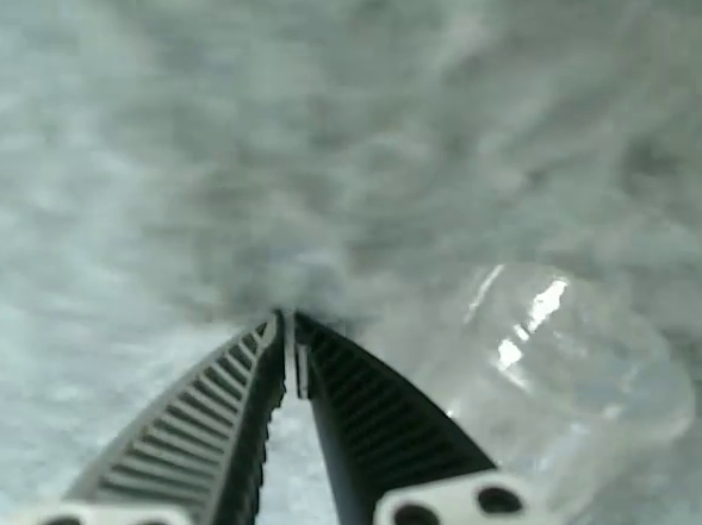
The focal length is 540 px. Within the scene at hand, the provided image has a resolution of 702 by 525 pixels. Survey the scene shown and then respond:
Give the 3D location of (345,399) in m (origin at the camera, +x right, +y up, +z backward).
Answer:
(-0.001, -0.027, -0.105)

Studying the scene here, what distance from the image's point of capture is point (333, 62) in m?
0.092

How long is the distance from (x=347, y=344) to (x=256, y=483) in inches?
1.40

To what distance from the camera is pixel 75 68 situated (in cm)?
8.8

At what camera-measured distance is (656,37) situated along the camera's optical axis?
96 millimetres

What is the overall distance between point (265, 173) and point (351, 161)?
0.017m

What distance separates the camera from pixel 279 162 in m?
0.102

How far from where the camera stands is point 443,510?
0.237ft

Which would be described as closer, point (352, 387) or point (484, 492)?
point (484, 492)

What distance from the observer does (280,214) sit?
0.108 metres

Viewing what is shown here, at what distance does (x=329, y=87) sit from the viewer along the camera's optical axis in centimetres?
9.5

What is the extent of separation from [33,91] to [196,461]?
67mm

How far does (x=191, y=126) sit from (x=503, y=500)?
0.260ft

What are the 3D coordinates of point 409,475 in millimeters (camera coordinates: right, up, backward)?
(10, -35, -88)

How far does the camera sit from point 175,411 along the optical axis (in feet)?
0.318

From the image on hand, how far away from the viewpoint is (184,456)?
0.088m

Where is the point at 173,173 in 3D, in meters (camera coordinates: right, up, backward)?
(-0.033, 0.017, -0.101)

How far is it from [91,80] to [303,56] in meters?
0.035
